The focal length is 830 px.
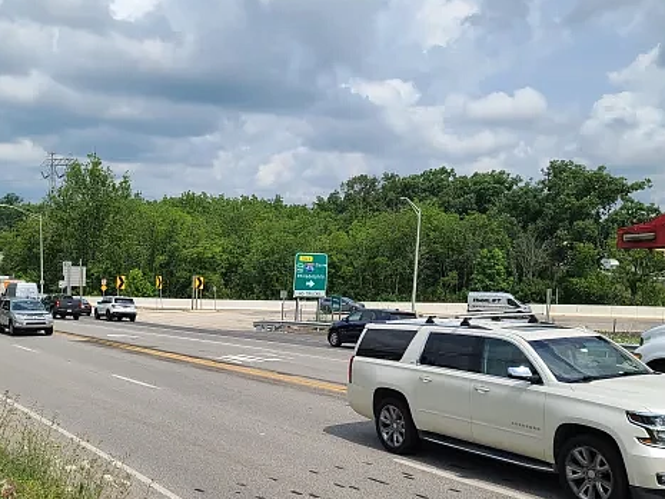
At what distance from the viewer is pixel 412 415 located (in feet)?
33.6

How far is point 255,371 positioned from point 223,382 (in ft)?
8.92

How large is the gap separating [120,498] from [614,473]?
14.8ft

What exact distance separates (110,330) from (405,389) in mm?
32488

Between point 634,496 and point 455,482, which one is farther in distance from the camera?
point 455,482

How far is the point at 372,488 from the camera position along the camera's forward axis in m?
8.65

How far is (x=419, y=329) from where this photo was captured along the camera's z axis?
10689 millimetres

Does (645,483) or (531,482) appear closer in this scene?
(645,483)

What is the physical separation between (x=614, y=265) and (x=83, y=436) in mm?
75191

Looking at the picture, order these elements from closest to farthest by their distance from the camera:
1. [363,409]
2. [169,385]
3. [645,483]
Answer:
[645,483] < [363,409] < [169,385]

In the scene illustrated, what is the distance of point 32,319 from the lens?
3468 cm

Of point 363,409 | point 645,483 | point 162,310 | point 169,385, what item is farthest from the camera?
point 162,310

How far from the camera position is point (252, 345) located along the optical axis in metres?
31.8

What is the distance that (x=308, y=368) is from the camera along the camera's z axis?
22157 mm

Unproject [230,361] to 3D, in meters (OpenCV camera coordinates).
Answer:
(-2.97, 3.26, 23.88)

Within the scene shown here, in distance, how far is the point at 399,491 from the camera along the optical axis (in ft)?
28.1

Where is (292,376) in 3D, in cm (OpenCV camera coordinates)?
(-96, 306, 1966)

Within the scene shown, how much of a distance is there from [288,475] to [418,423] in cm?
186

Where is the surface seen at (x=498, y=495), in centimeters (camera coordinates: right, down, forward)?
(168, 250, 840)

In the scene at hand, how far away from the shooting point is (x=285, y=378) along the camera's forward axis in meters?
19.3

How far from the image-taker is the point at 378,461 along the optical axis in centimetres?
1000

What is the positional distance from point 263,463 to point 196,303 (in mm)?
65665
